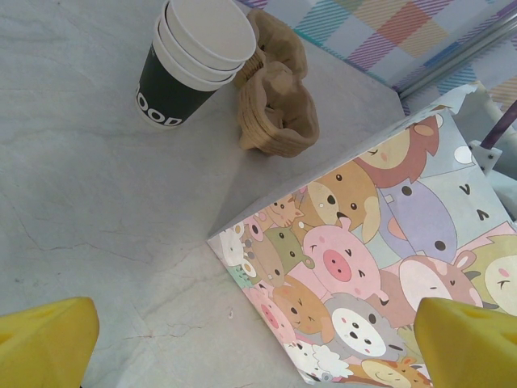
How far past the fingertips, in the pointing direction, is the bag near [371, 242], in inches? 4.1 inches
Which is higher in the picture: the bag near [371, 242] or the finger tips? The bag near [371, 242]
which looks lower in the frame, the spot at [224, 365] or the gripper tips The spot at [224, 365]
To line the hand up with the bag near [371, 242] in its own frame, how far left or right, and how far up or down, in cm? Right by 7.7 centimetres; down by 4.6 centimetres
